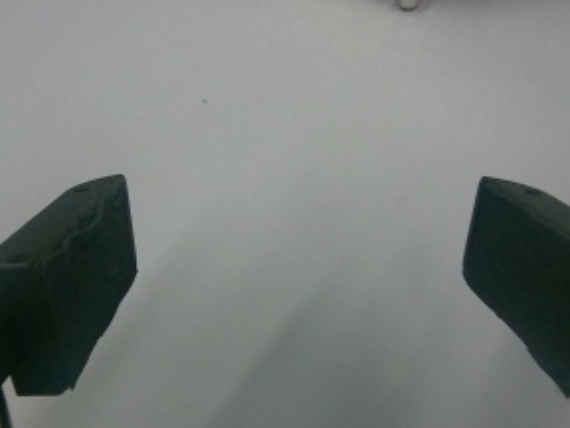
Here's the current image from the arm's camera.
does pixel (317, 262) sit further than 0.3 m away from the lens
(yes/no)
no
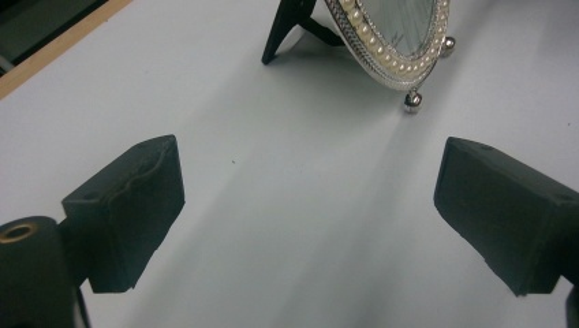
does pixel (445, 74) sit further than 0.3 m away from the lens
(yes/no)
no
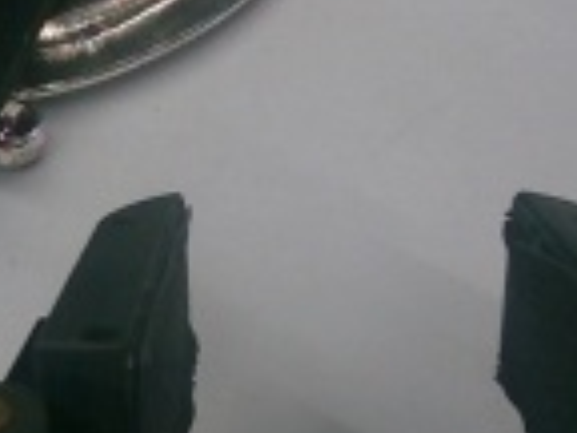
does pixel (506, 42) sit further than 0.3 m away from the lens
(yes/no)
no
